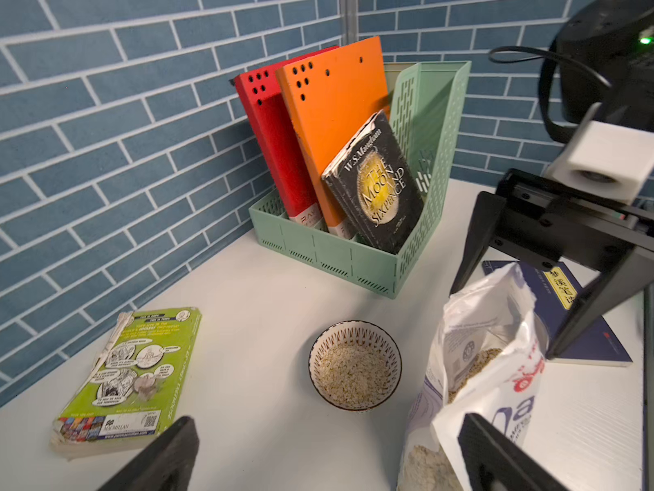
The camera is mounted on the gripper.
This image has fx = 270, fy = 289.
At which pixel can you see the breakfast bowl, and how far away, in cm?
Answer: (x=354, y=330), 37.1 cm
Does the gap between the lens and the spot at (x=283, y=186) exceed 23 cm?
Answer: yep
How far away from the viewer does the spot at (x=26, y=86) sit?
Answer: 35.4 cm
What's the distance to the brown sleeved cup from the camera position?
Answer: This image doesn't seem to have a brown sleeved cup in it.
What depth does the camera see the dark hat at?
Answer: No dark hat in view, so I can't say.
